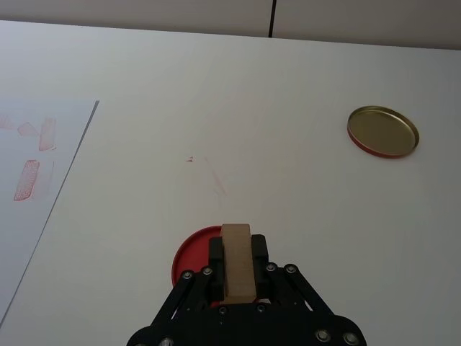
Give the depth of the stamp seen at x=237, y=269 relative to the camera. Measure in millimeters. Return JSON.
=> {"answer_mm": 159}
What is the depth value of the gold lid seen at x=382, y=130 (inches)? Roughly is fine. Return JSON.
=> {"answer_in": 11}
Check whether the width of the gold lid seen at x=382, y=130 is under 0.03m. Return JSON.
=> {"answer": false}
